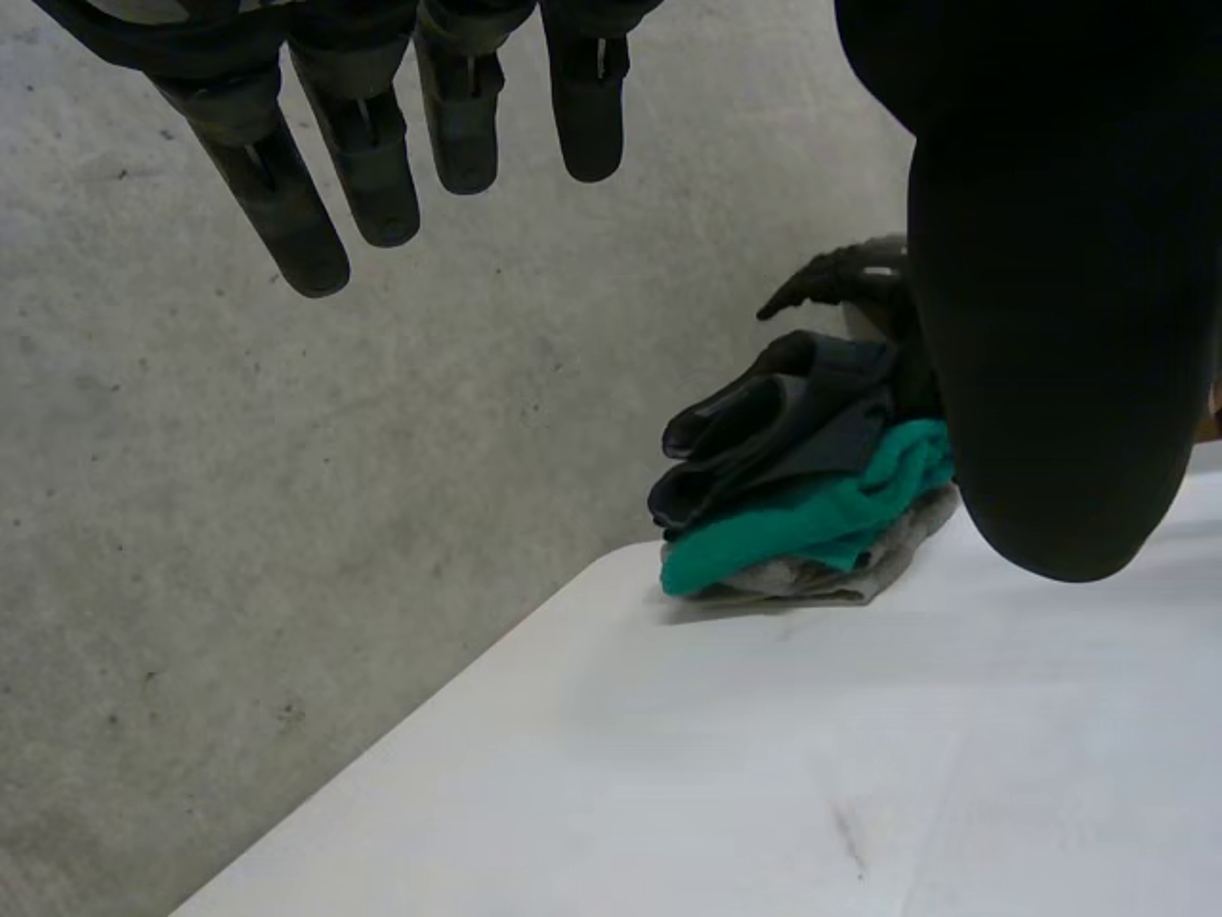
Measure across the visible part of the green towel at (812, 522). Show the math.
True span: about 6.5 cm
Edges: (795, 488), (835, 568)
Span in the image = sqrt((835 - 795)^2 + (568 - 488)^2) = 89 px
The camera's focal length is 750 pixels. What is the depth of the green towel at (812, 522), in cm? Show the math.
Depth = focal length * true span / span in the image = 750 * 6.5 / 89 = 54.8 cm
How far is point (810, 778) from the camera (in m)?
0.40
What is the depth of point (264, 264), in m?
0.73
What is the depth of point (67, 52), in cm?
64.2
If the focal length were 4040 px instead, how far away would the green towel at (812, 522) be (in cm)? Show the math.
Depth = focal length * true span / span in the image = 4040 * 6.5 / 89 = 295.1 cm
